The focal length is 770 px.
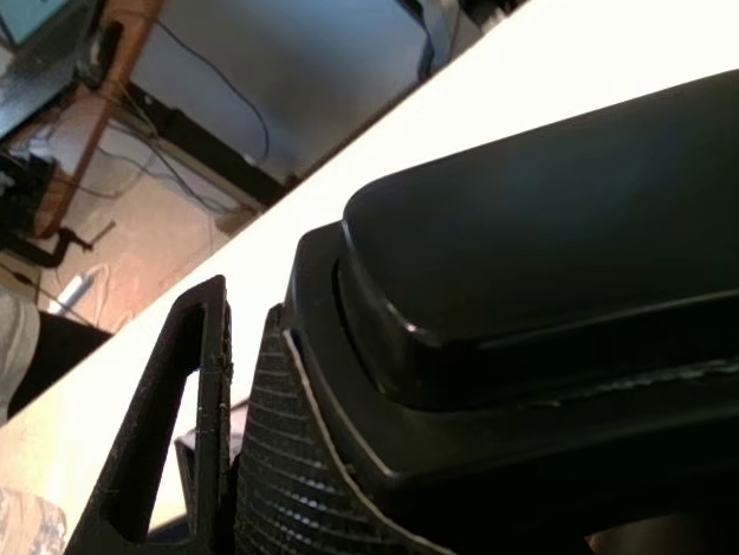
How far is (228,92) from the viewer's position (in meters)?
1.79

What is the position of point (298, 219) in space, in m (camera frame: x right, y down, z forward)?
(-0.052, -0.040, 0.547)

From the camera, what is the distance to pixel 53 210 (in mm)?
1025

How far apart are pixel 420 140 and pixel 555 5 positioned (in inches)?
3.99

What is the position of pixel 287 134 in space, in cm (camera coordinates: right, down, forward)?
(-20.7, -34.6, 190.0)

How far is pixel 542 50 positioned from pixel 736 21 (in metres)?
0.10

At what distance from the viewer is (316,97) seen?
1.83 m

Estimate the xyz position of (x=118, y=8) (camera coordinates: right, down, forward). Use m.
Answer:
(-0.368, -0.392, 1.107)

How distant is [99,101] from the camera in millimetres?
1037

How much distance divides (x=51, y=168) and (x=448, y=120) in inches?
29.83

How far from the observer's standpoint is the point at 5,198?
3.433ft

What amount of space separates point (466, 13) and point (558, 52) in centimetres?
101.0

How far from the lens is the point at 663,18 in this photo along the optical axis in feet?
1.36

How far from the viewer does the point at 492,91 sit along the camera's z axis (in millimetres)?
464

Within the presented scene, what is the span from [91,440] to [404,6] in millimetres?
1335

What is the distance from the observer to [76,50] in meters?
1.09

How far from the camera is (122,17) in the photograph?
1.09 m
